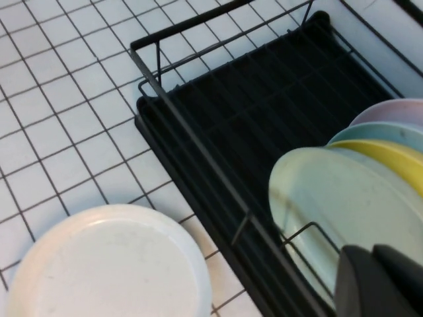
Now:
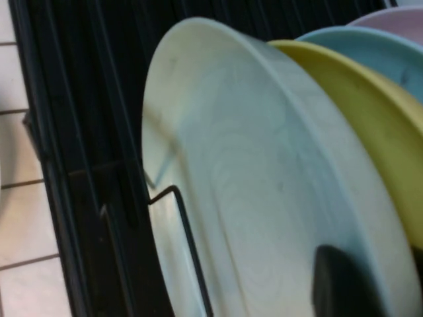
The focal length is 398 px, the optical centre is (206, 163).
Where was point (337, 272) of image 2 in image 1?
on the gripper
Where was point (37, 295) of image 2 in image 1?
out of view
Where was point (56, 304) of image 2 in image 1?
out of view
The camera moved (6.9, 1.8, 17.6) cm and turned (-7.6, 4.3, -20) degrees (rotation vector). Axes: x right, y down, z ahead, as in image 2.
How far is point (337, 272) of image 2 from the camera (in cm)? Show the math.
Match in image 1: it moves with the camera, so can't triangulate
Depth: about 9.5 cm
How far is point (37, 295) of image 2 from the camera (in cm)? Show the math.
Match in image 1: out of view, so can't triangulate
Depth: about 26.2 cm
